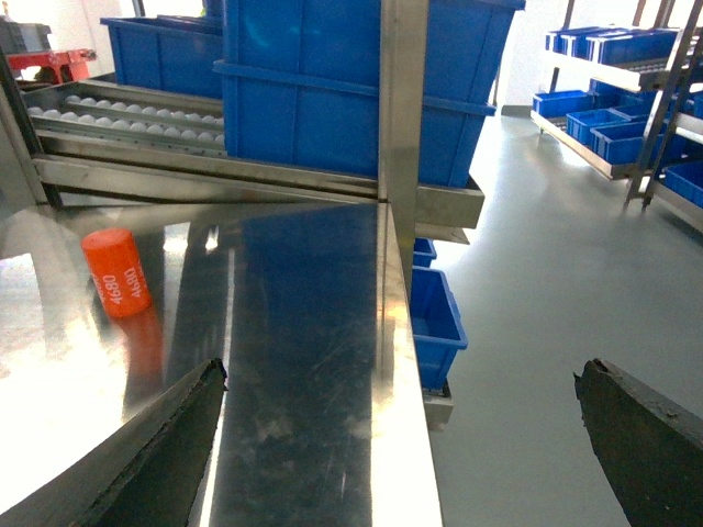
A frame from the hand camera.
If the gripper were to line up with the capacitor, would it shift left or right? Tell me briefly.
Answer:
Left, I think.
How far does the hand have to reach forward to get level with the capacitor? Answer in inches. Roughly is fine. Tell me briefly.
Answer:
It's 12 inches.
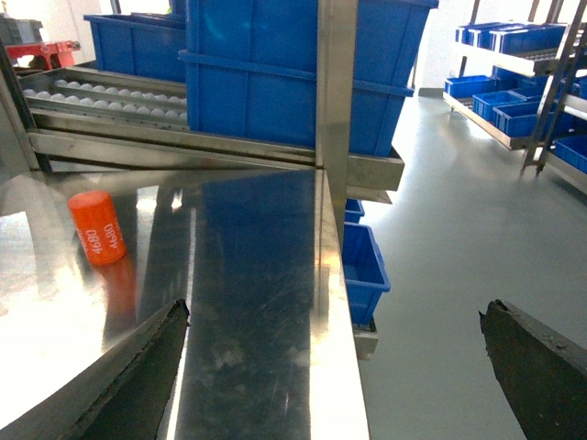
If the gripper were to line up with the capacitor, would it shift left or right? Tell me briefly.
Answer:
Left, I think.
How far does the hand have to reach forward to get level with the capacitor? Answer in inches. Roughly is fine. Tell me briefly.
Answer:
It's 12 inches.
